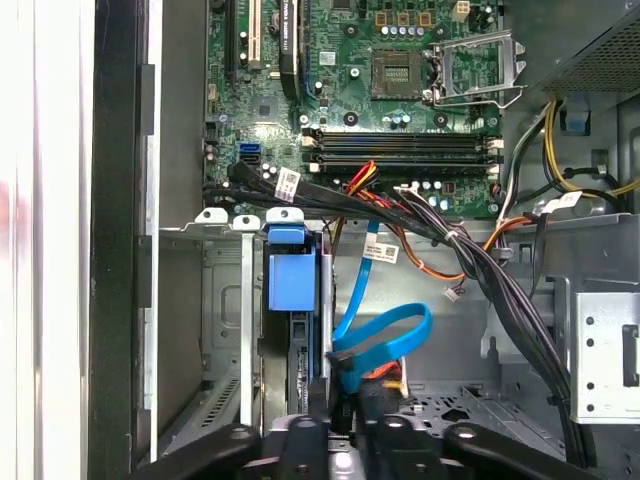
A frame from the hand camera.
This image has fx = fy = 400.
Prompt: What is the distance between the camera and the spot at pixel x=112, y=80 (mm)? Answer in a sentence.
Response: The distance between the lens and the spot at pixel x=112, y=80 is 169 mm.

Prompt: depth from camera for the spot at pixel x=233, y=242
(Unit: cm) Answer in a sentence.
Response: The distance from the camera to the spot at pixel x=233, y=242 is 33.9 cm.

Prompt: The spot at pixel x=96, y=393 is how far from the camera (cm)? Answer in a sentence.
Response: Relative to the camera, the spot at pixel x=96, y=393 sits at a depth of 16.7 cm.

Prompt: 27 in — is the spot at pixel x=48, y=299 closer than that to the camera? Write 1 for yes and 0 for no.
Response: 1

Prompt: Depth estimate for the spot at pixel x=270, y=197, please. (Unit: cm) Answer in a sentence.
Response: The depth of the spot at pixel x=270, y=197 is 26.5 cm.

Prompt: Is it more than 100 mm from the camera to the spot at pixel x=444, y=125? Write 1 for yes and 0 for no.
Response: 1

